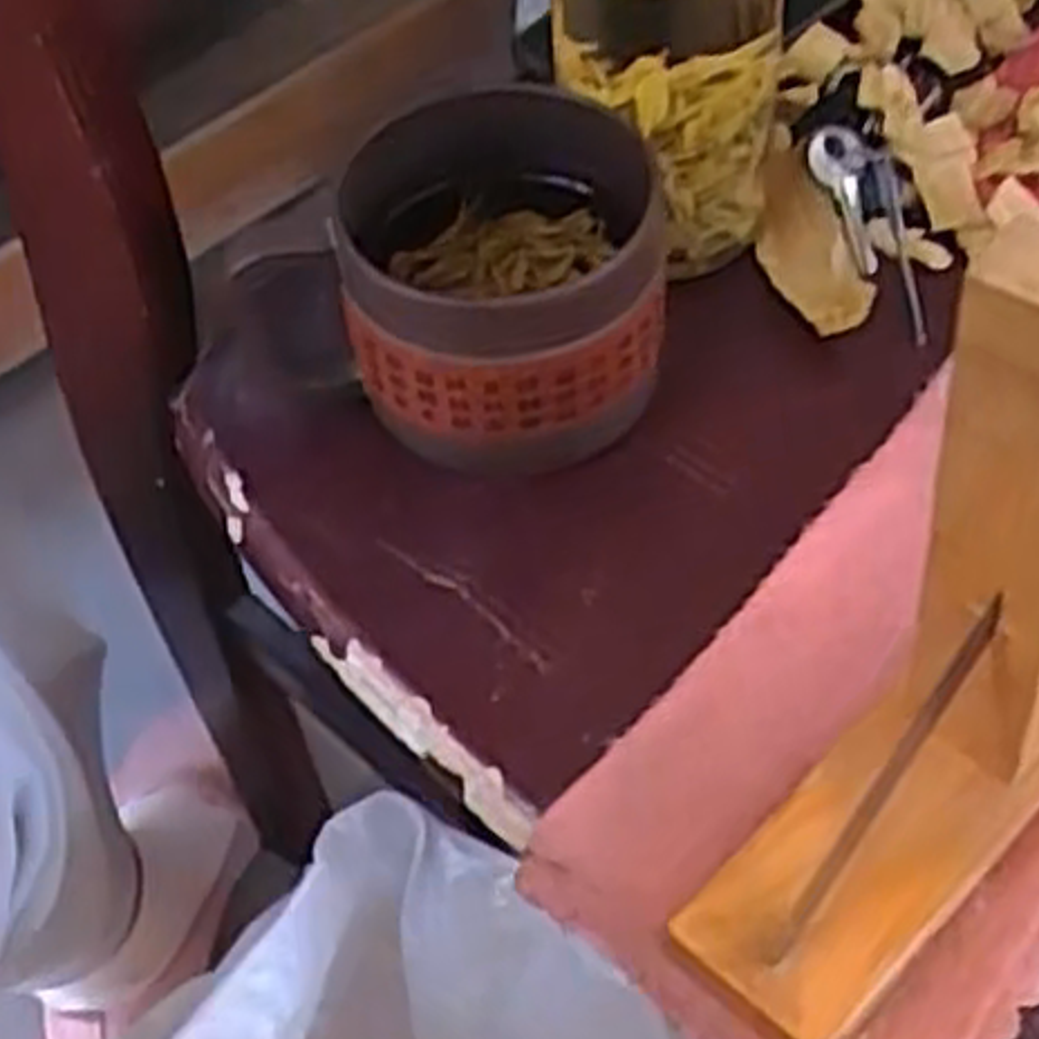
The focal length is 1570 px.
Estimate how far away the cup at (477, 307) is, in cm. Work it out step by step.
Edge pixels: (497, 90), (497, 471)
Actual size: about 11.6 cm
Apparent size = 471 - 90 = 381 px
Depth = focal length * actual size / apparent size = 1570 * 11.6 / 381 = 47.8 cm
